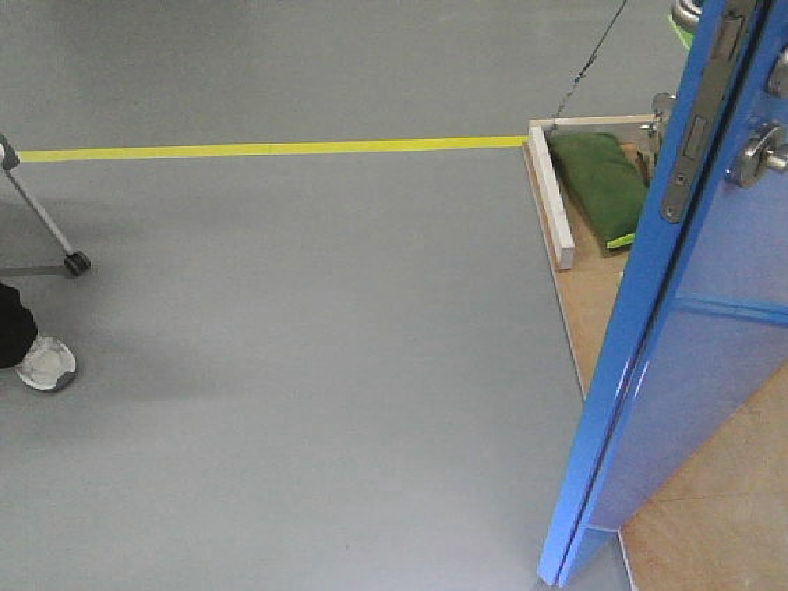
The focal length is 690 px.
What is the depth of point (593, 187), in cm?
186.0
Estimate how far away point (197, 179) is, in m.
2.075
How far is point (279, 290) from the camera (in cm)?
174.1
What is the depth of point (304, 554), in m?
1.320
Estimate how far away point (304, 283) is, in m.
1.746
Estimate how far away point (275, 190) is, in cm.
199.2
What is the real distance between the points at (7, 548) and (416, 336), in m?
0.927
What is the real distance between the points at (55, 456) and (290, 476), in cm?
50.3
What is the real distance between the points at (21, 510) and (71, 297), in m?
0.595
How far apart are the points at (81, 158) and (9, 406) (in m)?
0.924
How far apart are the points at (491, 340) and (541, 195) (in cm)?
50.4
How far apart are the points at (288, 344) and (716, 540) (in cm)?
101.8
